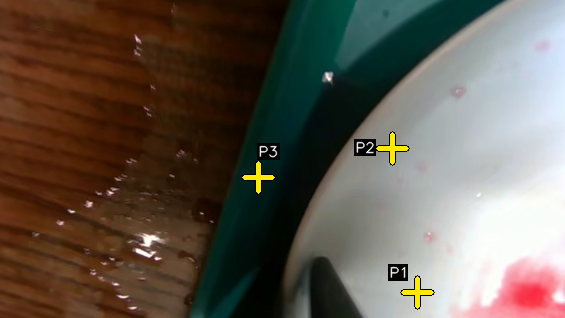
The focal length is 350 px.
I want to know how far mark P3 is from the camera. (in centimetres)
9.8
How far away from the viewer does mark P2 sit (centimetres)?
9.1
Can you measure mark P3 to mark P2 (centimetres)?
3.7
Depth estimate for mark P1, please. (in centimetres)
10.8
